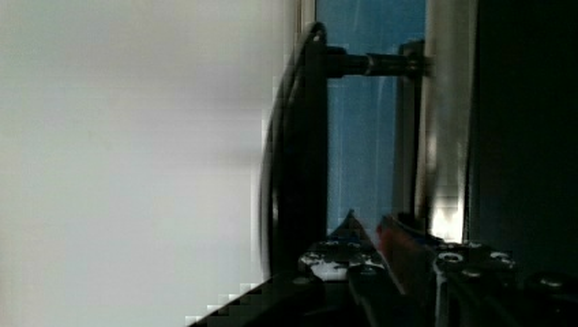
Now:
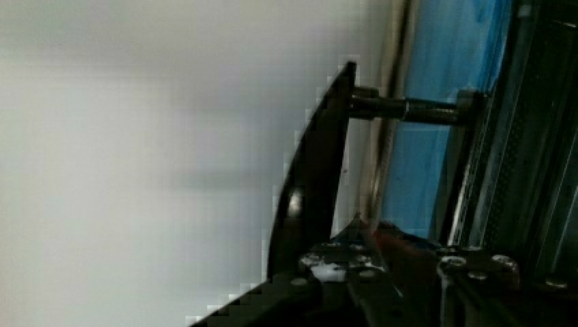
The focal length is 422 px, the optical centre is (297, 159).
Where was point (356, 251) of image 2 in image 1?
on the gripper
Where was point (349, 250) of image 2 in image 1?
on the gripper
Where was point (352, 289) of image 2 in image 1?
on the gripper
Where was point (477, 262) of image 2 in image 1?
on the gripper
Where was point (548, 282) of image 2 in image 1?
on the gripper
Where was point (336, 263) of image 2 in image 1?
on the gripper
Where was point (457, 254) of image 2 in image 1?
on the gripper
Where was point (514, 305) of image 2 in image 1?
on the gripper
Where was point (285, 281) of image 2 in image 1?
on the gripper
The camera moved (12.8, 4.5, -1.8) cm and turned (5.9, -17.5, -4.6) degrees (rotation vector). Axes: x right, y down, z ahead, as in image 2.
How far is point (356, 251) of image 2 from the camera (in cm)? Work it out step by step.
In image 1: it moves with the camera, so can't triangulate
Depth ≈ 12.9 cm
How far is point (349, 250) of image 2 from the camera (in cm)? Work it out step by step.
In image 1: it moves with the camera, so can't triangulate
Depth ≈ 13.0 cm
